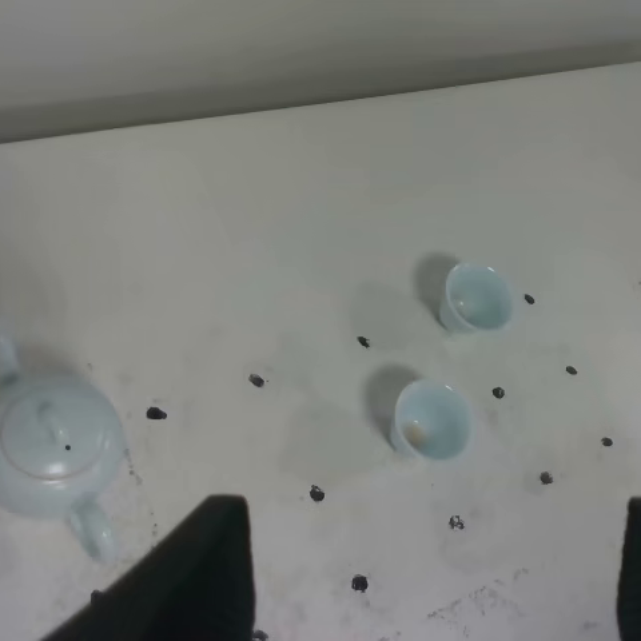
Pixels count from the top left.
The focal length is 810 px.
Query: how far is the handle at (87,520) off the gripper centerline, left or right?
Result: 185 mm left.
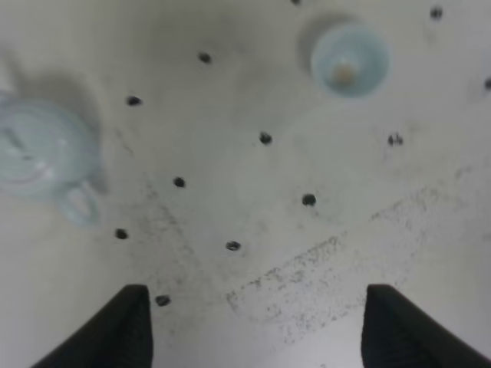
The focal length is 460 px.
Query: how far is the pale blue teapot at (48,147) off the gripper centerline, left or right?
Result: 135 mm left.
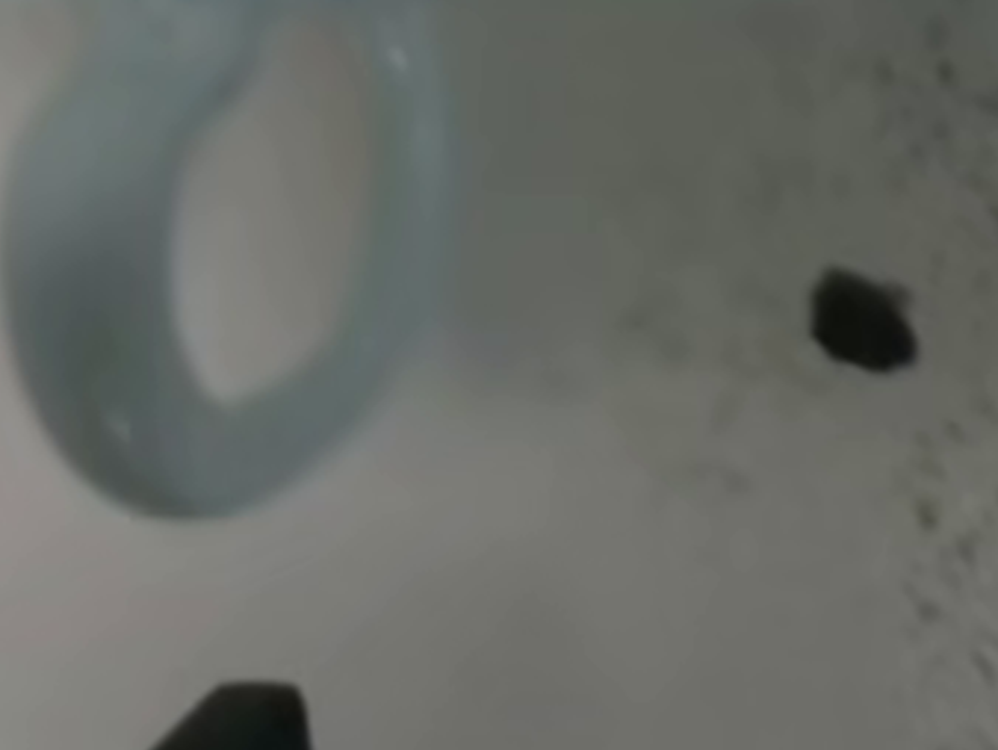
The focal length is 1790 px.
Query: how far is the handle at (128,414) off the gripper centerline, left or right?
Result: 62 mm left.
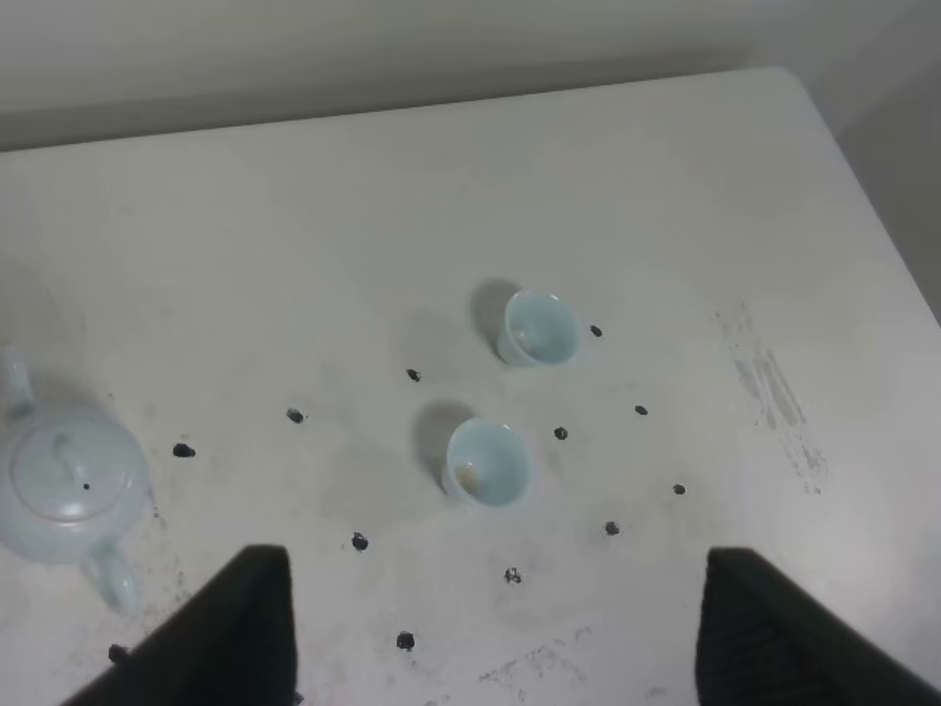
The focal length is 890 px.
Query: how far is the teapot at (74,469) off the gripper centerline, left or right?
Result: 184 mm left.
